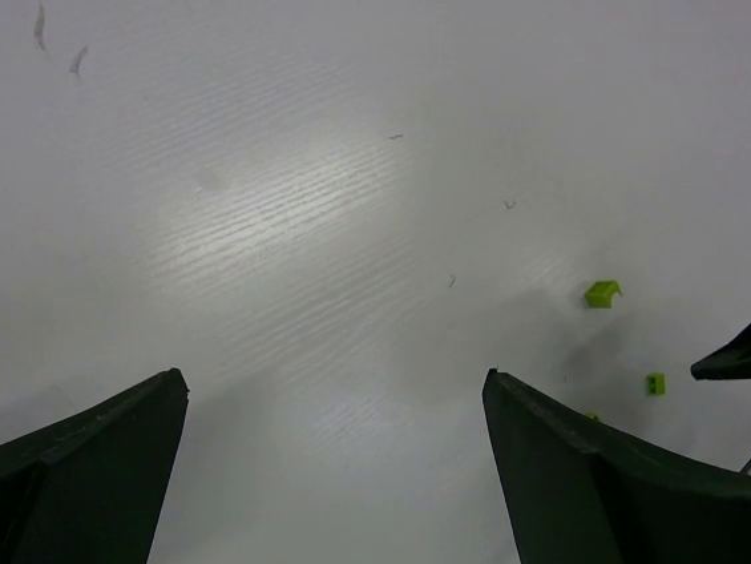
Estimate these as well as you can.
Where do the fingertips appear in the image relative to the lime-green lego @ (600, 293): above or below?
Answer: below
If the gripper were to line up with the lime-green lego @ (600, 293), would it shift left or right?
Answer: right
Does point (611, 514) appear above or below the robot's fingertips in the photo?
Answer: below
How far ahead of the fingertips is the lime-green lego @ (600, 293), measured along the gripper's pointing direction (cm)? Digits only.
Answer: 15.8
